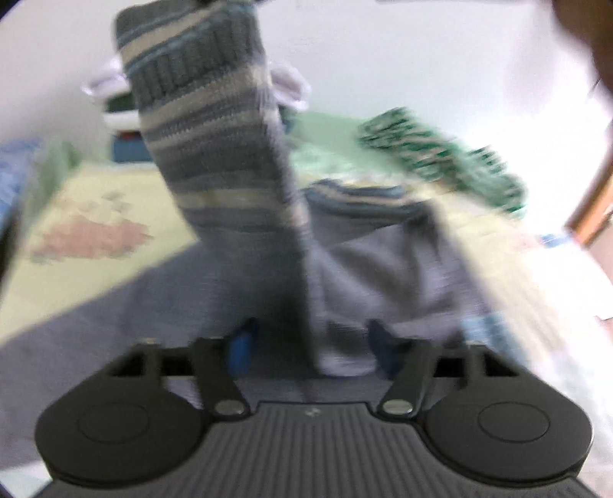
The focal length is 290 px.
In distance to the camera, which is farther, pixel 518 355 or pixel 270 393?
pixel 518 355

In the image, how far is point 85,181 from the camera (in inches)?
9.64

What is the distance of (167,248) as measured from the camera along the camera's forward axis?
212mm

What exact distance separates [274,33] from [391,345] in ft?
1.691

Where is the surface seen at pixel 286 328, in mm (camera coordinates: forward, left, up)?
(177, 19, -46)

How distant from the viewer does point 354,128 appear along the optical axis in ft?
1.702

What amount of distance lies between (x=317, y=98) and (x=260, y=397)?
1.714 feet

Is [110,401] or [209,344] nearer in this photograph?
[110,401]

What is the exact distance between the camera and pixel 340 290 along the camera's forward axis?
21.6cm

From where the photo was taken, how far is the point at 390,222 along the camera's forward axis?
29.3 cm

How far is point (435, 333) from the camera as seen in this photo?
19.9 cm

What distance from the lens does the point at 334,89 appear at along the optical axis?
0.490 meters

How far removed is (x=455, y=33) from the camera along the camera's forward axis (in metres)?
0.406

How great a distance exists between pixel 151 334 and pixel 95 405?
117mm

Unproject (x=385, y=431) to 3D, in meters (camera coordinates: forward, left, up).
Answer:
(0.051, -0.015, -0.037)

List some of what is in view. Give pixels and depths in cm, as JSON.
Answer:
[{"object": "grey knit sweater", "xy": [367, 268], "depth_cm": 23.8}, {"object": "green patterned garment", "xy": [441, 161], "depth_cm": 43.6}]

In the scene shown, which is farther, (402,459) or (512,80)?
(512,80)

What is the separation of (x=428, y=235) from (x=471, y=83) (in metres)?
0.503
